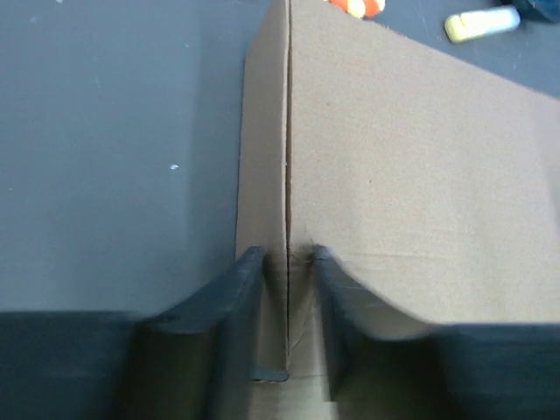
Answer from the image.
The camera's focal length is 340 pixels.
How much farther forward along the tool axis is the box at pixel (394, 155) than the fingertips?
0.055 m

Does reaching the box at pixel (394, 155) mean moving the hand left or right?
Right

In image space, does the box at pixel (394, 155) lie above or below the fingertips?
Above

